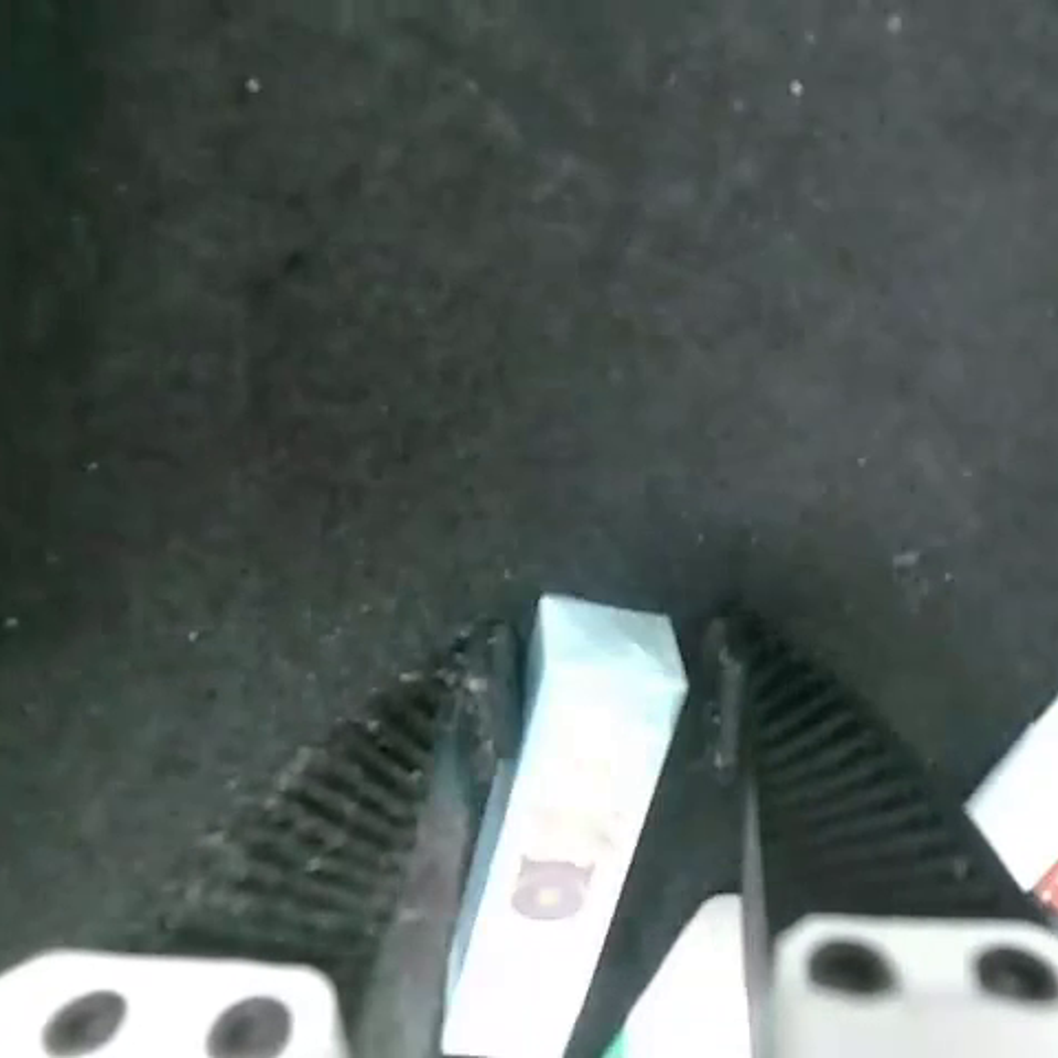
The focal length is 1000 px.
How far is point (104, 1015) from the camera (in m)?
0.073
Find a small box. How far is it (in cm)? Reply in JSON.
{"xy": [607, 684], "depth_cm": 10.9}
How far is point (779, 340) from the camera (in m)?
0.106
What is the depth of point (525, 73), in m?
0.095
